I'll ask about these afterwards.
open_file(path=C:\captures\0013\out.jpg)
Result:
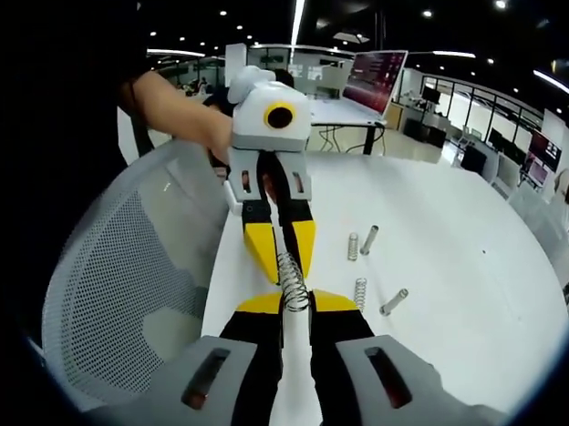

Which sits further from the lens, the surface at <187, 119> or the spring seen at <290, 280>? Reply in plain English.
Depth comparison of the spring seen at <290, 280> and the surface at <187, 119>: the farther is the surface at <187, 119>.

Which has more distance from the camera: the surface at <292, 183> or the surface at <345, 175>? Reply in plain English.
For the surface at <345, 175> versus the surface at <292, 183>, the deeper object is the surface at <345, 175>.

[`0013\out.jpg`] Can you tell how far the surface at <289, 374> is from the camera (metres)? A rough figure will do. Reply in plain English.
The surface at <289, 374> is at a depth of 0.16m.

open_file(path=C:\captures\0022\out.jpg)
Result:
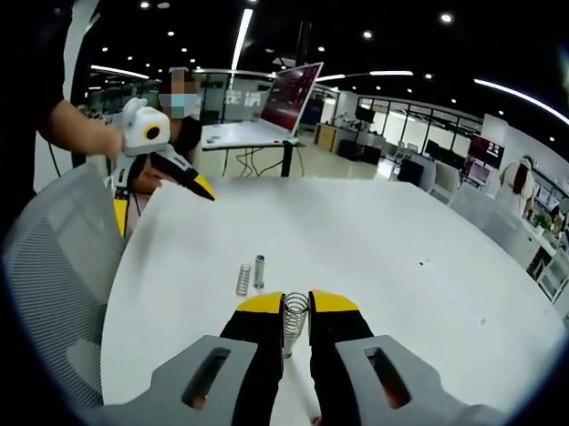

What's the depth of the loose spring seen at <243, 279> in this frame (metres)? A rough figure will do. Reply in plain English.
The range from the camera to the loose spring seen at <243, 279> is 0.27m.

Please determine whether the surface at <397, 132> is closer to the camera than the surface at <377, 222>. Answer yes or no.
No

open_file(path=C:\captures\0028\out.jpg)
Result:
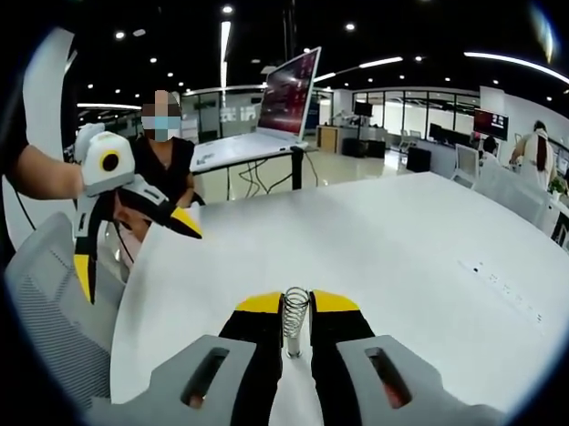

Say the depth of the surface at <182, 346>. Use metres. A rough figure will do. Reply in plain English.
From the viewpoint of this photo, the surface at <182, 346> is 0.16m away.

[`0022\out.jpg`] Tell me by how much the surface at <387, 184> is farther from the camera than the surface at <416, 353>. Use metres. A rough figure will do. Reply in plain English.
The camera's distance to the surface at <387, 184> is greater than its distance to the surface at <416, 353> by 0.67m.

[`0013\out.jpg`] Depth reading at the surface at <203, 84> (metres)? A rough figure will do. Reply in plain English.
The camera is separated from the surface at <203, 84> by 4.33m.

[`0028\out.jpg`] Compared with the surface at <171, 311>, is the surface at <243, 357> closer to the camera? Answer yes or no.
Yes

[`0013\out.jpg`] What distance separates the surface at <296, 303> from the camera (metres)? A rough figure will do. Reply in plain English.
The distance from the camera to the surface at <296, 303> is 0.12m.

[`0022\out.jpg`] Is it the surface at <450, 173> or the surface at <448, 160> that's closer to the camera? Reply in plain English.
In the depth comparison of the surface at <450, 173> and the surface at <448, 160>, the closer one is the surface at <450, 173>.

